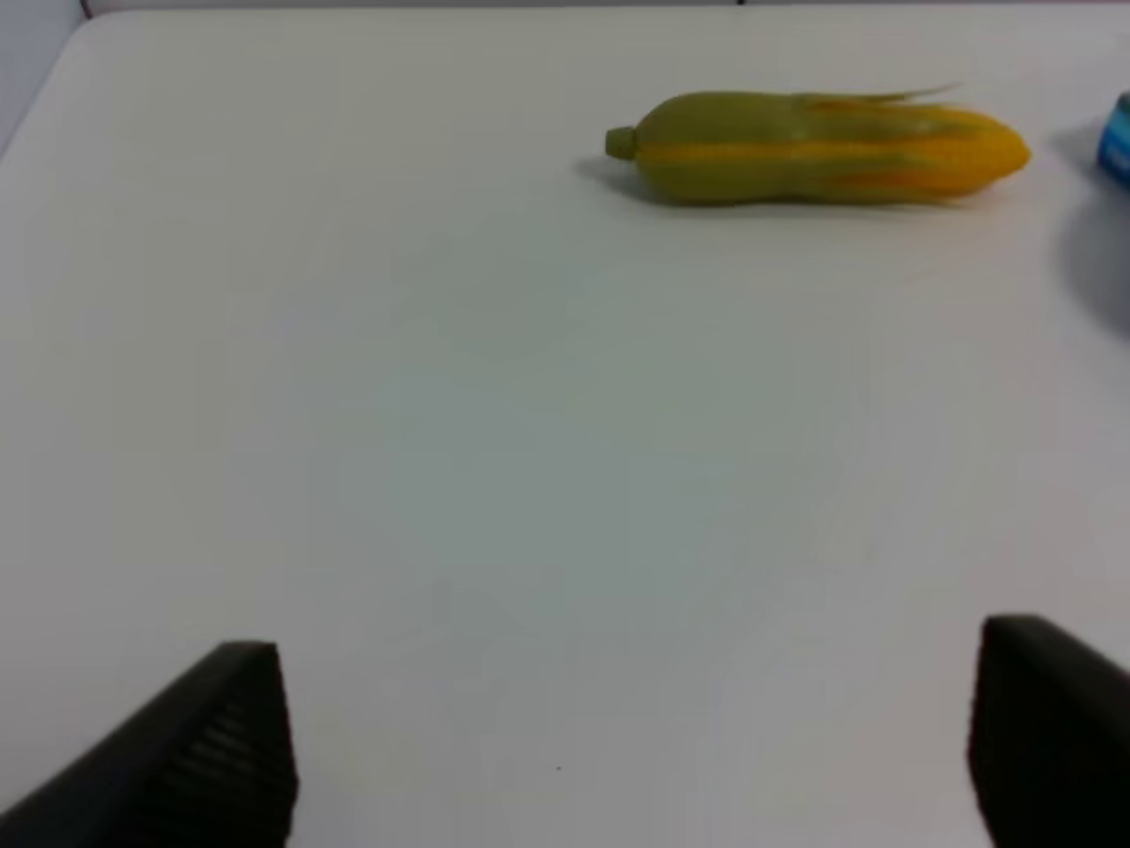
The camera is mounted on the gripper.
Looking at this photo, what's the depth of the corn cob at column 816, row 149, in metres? Its depth is about 0.469 m.
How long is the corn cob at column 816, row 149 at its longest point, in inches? My estimate is 7.3 in.
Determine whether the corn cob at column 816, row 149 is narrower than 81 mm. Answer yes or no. Yes.
